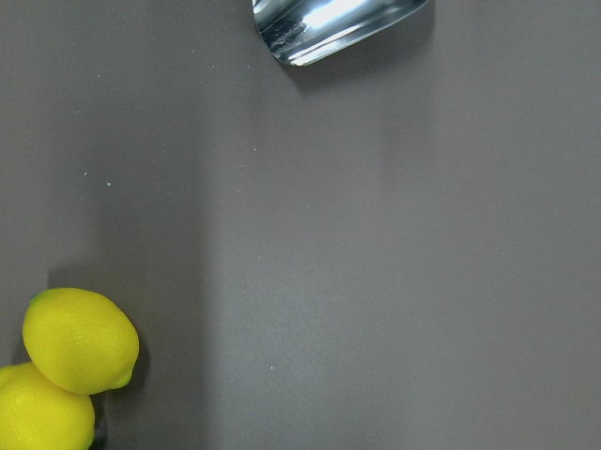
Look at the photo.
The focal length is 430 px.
From where the picture was taken, the point at x=277, y=376 is about 14.2 inches away.
Judging by eye, the point at x=134, y=28 is 13.0 inches from the camera.
The point at x=393, y=331 has a depth from the camera of 14.1 inches.
From the viewpoint of this photo, the point at x=406, y=204 is 13.7 inches away.
The actual distance between the point at x=134, y=28 and the point at x=393, y=331 is close to 12.4 inches.
